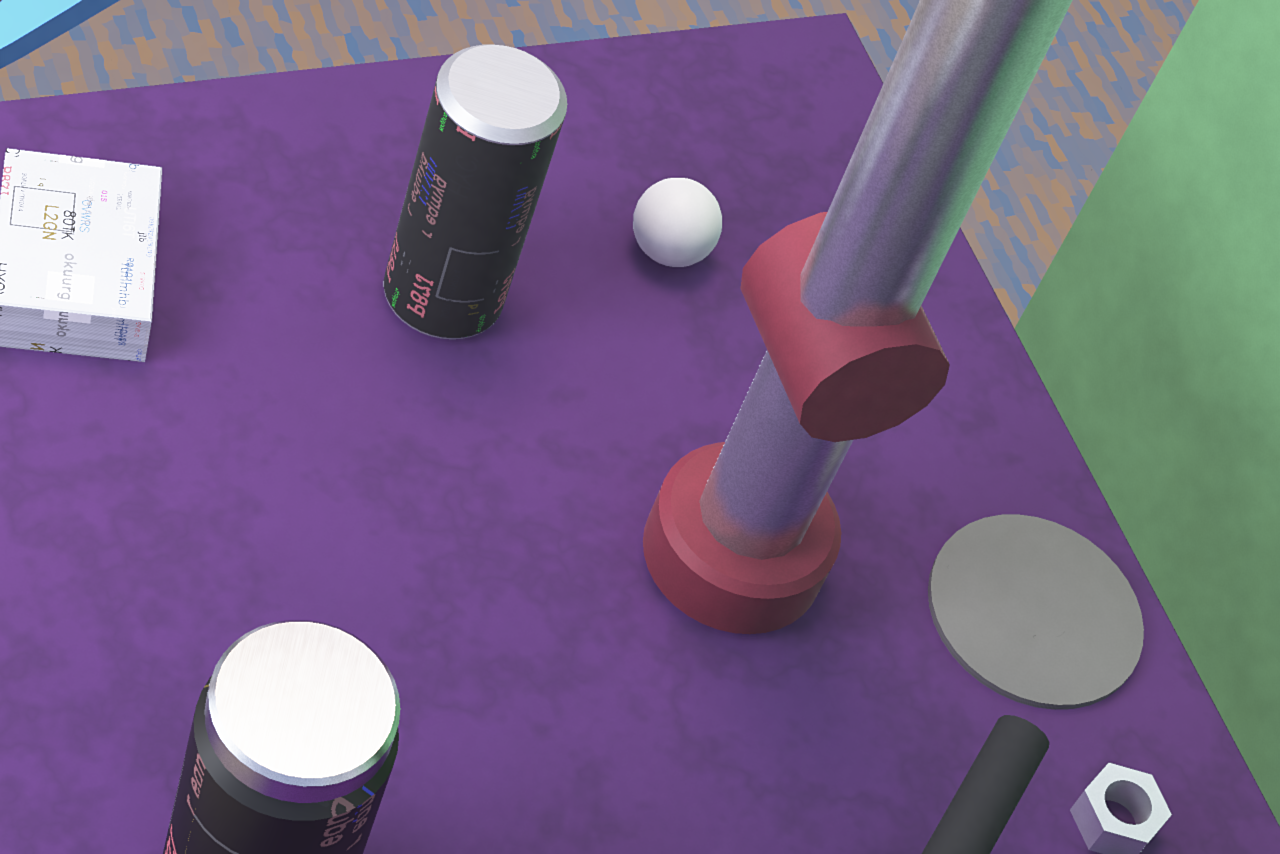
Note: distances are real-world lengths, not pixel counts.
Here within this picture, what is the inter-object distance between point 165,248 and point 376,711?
0.34 m

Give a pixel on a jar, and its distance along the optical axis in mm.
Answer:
(288,746), 880 mm

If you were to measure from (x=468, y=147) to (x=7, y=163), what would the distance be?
0.669 feet

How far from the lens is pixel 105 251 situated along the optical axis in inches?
44.36

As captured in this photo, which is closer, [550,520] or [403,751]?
[403,751]

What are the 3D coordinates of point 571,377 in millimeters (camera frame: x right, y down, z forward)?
(-30, -21, 1184)

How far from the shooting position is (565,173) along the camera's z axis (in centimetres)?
125.4

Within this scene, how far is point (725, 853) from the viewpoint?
1.06 meters

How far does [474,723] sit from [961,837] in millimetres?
195

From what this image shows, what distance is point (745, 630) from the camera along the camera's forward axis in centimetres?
112.0

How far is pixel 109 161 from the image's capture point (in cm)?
115.6

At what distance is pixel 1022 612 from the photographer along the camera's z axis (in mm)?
1163

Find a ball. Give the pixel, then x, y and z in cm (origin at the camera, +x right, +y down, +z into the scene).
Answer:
(677, 222), at (1.6, -9.0, 120.6)

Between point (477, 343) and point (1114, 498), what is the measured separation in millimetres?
582

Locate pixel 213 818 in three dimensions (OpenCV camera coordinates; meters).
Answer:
(-0.140, 0.129, 0.904)

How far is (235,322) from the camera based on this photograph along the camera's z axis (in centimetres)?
115.8

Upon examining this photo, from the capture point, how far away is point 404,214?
1.14 meters

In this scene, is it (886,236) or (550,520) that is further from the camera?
(550,520)

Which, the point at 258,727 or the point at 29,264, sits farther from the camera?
the point at 29,264
